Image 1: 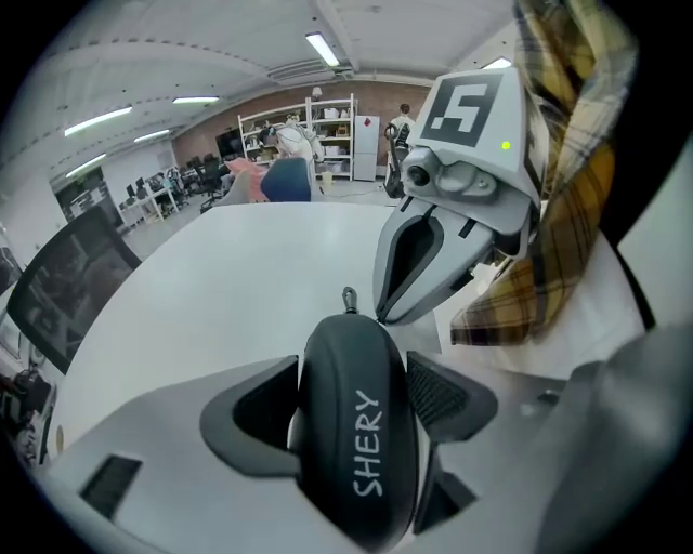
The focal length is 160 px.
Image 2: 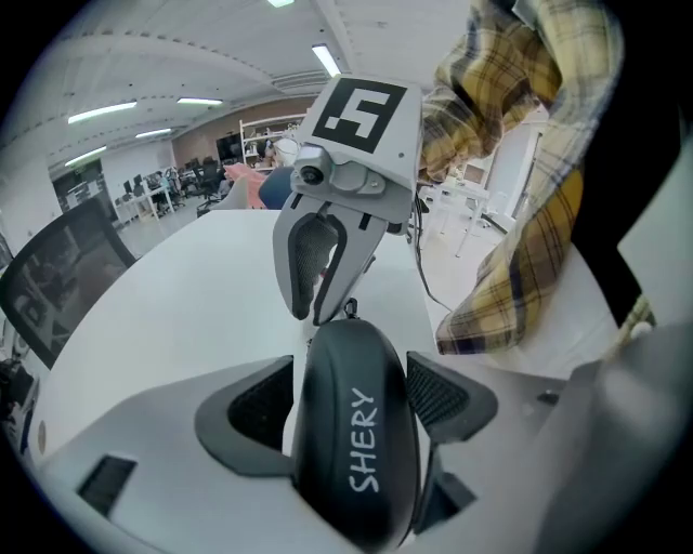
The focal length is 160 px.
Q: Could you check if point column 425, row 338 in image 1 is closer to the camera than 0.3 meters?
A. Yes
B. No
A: A.
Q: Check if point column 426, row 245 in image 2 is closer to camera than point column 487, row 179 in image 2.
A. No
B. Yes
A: B.
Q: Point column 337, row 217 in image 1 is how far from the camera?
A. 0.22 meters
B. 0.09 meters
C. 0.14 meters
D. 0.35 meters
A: D.
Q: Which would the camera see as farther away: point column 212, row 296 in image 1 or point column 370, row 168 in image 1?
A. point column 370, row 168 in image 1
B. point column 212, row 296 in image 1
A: A.
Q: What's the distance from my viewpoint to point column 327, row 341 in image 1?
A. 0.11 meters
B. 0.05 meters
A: A.
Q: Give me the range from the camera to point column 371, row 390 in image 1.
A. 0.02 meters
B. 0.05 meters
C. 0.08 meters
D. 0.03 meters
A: C.
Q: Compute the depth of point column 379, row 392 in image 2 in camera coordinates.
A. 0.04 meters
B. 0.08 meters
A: B.
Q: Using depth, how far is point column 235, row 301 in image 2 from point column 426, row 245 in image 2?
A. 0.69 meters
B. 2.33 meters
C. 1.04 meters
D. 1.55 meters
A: B.
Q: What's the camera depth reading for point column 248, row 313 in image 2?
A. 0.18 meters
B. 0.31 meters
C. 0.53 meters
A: A.
